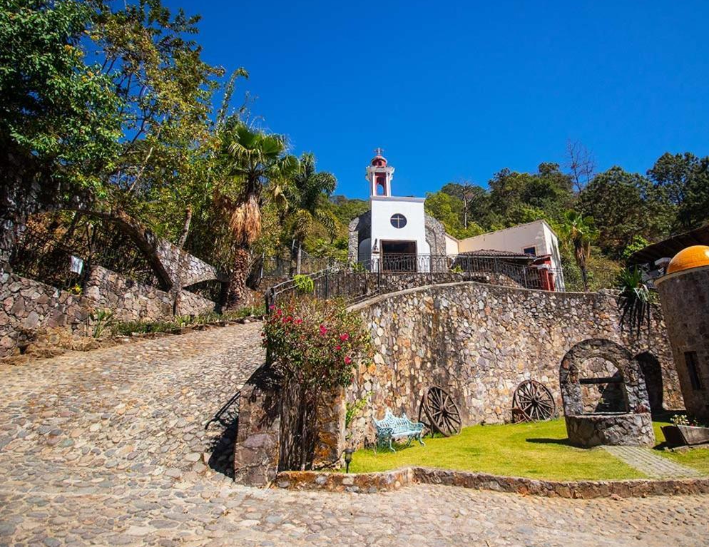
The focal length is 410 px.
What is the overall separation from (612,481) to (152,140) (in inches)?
676

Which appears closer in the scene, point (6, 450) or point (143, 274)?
point (6, 450)

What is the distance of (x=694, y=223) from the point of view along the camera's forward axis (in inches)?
1405

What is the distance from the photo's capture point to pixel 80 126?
1107 centimetres

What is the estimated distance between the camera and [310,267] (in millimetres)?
24099

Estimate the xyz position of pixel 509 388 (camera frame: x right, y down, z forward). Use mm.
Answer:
(5858, 4326, 15514)

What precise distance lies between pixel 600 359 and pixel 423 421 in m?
10.4

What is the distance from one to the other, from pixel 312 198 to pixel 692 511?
85.7 feet

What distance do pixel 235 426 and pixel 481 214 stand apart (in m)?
48.6

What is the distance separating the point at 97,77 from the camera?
11.5m

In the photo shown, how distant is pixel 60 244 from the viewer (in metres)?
14.1

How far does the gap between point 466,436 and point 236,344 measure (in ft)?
23.6

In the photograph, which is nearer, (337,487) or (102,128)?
(337,487)

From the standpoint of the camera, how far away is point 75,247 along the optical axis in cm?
1499

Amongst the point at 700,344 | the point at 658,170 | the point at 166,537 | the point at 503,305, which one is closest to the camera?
the point at 166,537

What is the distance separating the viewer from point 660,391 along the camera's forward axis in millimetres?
17311

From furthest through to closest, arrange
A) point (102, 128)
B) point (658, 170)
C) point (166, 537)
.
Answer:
point (658, 170) > point (102, 128) > point (166, 537)

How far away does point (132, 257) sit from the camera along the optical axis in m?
17.1

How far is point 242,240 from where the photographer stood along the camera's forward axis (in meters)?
17.4

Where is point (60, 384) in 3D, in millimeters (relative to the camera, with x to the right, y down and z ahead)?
(-6496, 2461, 9307)

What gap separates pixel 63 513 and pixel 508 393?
1403 centimetres

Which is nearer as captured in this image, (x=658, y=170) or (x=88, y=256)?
(x=88, y=256)

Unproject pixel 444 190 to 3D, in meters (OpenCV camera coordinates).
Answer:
(14.50, -13.40, 65.86)
